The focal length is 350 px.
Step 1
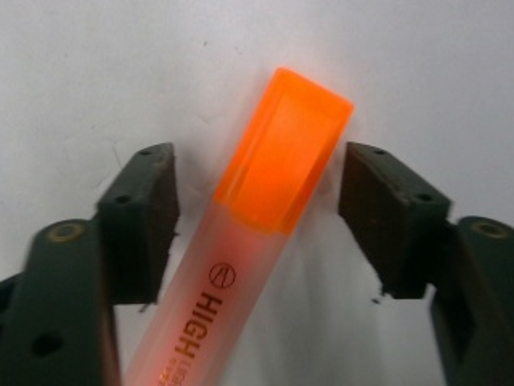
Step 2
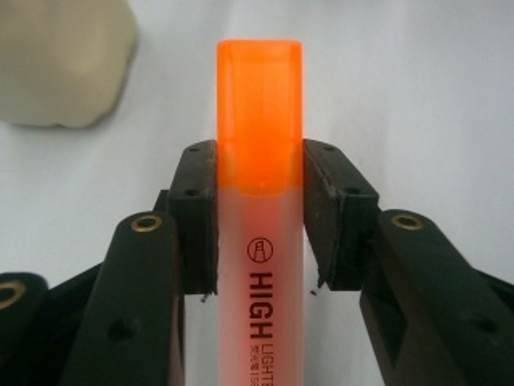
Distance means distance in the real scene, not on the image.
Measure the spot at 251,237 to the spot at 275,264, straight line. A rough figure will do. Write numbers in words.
One centimetre
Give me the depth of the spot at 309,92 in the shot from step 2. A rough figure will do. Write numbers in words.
Eighteen centimetres
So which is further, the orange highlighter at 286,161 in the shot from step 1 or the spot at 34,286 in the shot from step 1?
The orange highlighter at 286,161 in the shot from step 1
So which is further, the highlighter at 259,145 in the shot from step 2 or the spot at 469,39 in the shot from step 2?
The spot at 469,39 in the shot from step 2
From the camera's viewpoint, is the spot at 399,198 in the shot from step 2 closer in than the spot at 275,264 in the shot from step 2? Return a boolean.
False
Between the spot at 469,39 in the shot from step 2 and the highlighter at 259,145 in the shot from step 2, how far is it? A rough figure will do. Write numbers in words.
Fifteen centimetres
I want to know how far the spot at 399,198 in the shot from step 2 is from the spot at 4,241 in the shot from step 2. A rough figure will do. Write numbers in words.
Twenty centimetres
